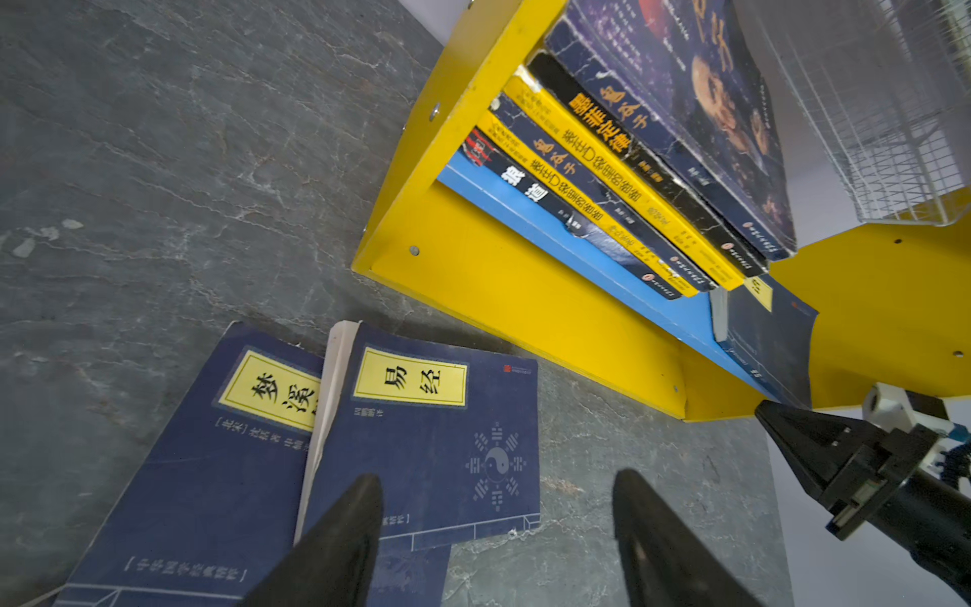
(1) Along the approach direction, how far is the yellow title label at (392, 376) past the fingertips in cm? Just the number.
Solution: 12.9
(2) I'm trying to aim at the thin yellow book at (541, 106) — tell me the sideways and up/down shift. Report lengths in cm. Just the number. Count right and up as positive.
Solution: 2.6, 9.2
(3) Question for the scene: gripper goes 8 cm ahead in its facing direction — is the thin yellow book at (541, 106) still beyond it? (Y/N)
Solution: Y
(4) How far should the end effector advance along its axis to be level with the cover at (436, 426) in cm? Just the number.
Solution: 12.4
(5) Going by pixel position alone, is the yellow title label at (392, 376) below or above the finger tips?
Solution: above
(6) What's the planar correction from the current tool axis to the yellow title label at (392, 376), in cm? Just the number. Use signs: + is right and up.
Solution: -6.6, -6.3
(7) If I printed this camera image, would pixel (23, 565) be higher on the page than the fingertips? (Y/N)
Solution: N
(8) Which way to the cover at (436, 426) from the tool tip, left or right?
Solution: left
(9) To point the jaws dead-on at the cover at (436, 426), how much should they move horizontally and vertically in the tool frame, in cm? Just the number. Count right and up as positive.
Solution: -3.8, -10.2
